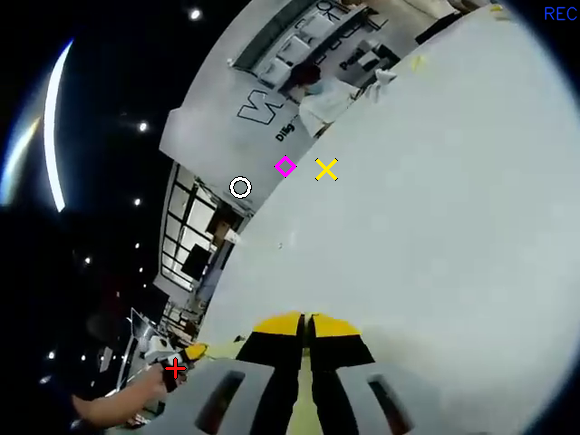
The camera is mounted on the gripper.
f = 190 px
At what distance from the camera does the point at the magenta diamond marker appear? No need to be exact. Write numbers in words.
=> two hundred sixty-four centimetres
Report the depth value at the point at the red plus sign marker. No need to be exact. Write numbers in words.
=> twenty-five centimetres
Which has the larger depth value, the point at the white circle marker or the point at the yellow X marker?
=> the point at the white circle marker
